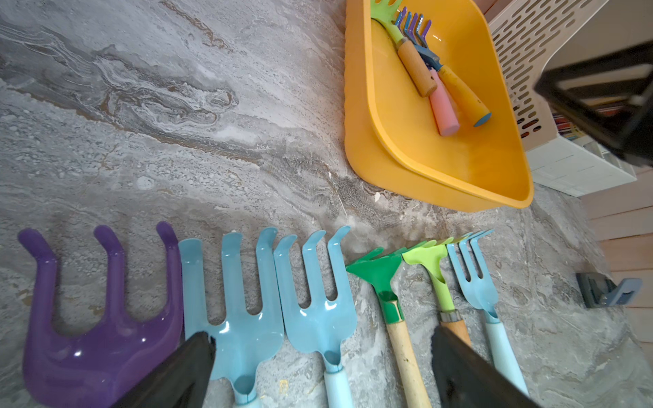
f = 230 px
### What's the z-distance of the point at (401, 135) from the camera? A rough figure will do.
That's 0.30 m.

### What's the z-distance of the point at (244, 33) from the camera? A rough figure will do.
That's 0.24 m.

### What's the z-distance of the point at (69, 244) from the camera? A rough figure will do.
That's 0.14 m.

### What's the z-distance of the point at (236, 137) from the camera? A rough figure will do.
That's 0.21 m.

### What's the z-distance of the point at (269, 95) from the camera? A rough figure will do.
That's 0.23 m.

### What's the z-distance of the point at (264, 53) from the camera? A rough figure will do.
That's 0.25 m.

